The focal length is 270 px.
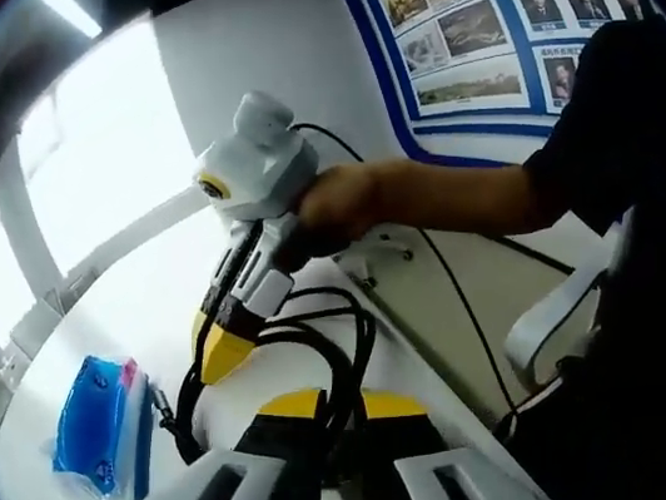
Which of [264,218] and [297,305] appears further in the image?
[297,305]

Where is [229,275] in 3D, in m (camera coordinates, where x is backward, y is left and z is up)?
(-0.197, 0.081, -0.019)

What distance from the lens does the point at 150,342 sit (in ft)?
0.843

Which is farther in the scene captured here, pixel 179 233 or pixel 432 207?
pixel 179 233

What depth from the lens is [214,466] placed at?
0.149ft

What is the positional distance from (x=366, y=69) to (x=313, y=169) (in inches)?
85.30

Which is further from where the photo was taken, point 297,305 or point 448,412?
point 297,305

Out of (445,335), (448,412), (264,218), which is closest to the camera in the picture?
(448,412)

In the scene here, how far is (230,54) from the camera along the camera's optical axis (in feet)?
5.032

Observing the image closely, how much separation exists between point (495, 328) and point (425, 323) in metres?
0.339

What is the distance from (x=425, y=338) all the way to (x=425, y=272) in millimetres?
514

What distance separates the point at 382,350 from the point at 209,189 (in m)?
0.164

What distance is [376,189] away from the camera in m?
0.204

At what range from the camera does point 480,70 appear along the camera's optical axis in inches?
38.00

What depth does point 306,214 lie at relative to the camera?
18.1cm

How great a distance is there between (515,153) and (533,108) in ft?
0.932

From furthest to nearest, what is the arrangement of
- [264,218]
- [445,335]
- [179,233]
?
[445,335] > [179,233] > [264,218]

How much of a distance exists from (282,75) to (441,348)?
2083 mm

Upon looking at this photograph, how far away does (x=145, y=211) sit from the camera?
5.811 feet

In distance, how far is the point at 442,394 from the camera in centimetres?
11.4

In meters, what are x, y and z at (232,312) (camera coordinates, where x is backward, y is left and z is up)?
(-0.159, 0.065, -0.039)

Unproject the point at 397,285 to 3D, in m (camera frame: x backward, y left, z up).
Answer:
(-1.492, -0.371, -0.201)

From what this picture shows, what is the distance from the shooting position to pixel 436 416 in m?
0.104
